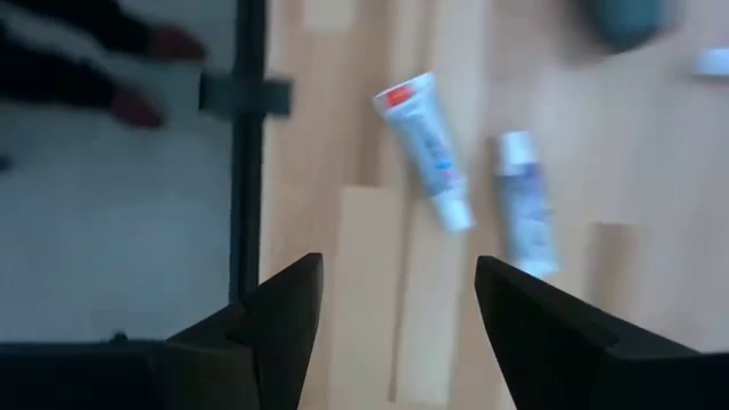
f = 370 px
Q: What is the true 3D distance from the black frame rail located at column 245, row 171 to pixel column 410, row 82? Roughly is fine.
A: roughly 125mm
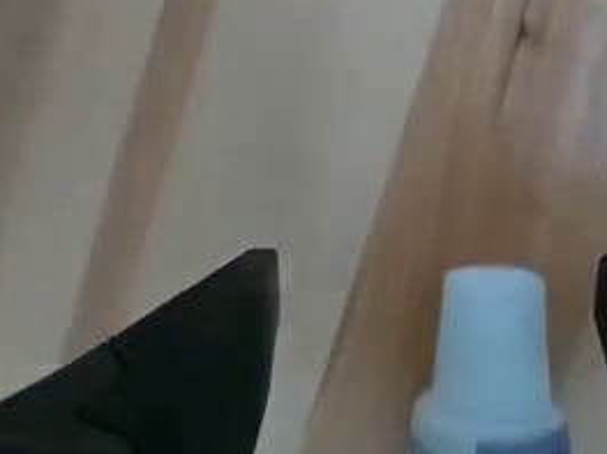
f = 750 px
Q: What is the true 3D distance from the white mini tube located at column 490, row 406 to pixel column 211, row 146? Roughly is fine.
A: roughly 59mm
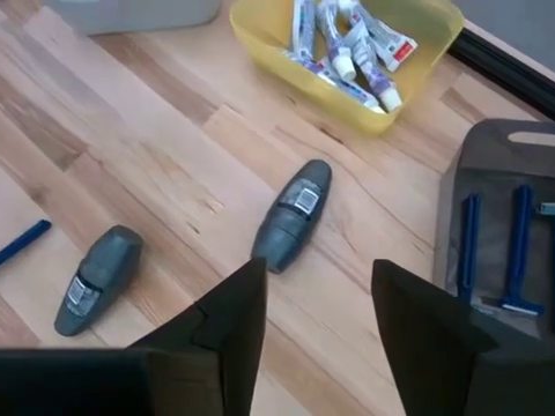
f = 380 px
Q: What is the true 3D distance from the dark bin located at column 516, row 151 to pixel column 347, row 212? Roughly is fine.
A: roughly 157mm
